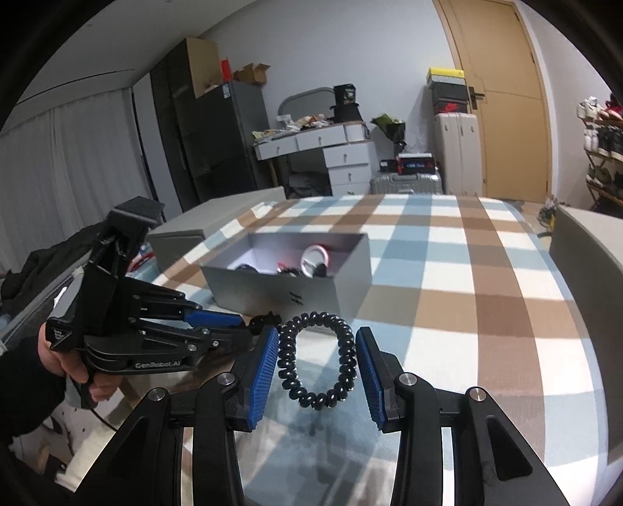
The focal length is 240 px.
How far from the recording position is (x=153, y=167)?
2.382m

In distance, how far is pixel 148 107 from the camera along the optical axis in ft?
6.259

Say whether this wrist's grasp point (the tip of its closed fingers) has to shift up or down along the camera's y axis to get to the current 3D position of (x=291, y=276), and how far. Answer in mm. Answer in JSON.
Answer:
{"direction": "up", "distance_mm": 31}

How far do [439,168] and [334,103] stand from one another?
1070mm

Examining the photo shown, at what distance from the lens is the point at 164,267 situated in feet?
2.465

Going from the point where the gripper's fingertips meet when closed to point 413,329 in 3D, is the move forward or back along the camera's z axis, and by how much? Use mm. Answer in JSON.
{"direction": "forward", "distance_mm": 77}

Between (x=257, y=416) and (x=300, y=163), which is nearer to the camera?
(x=257, y=416)

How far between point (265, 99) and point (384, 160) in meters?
1.473

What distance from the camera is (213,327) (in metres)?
0.188

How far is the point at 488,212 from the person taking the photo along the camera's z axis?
0.405 m

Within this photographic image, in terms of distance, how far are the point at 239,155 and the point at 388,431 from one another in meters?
2.241

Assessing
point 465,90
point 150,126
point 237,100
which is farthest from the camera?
point 150,126

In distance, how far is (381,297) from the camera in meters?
0.256

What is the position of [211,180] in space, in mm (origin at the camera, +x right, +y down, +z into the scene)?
(-1107, -932, 2188)

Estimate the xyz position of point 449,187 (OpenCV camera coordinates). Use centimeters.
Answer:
(90.3, -57.2, 140.9)

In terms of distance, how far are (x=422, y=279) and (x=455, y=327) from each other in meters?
0.087

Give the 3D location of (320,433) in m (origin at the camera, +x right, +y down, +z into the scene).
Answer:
(0.002, 0.113, 0.139)

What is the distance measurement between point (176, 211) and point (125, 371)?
3186 millimetres

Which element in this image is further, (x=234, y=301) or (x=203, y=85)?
(x=203, y=85)

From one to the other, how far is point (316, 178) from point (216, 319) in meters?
2.019

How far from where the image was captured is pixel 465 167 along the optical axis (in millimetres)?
1293

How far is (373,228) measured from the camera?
428mm

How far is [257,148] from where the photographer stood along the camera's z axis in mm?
1849

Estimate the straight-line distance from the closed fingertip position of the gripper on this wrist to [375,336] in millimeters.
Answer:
99

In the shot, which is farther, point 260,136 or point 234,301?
point 260,136

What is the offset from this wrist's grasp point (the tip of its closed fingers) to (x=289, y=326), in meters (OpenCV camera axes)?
(-0.017, -0.005, 0.000)

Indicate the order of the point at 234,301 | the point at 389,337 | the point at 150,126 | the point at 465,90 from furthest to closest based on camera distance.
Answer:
1. the point at 150,126
2. the point at 465,90
3. the point at 234,301
4. the point at 389,337
